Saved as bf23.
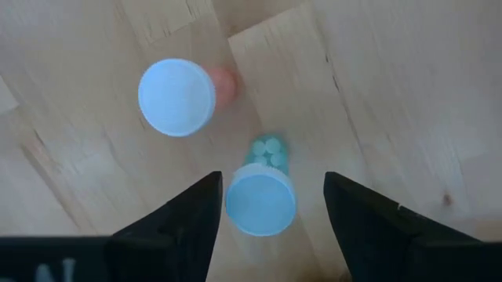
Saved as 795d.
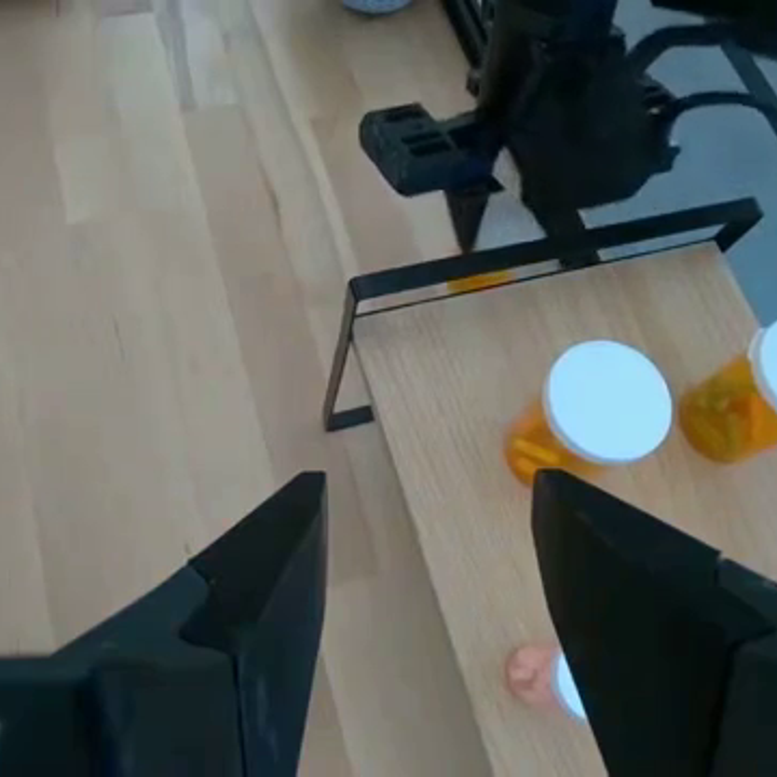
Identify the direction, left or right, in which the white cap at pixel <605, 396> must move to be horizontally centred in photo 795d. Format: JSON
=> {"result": "left"}
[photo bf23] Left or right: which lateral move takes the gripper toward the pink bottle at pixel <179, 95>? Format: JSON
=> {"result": "left"}
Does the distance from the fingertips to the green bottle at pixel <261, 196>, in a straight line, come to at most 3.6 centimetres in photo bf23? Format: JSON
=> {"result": true}
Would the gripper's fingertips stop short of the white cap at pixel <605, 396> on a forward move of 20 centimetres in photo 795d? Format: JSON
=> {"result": false}
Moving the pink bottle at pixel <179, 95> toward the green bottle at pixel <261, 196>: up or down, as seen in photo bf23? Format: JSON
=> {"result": "down"}
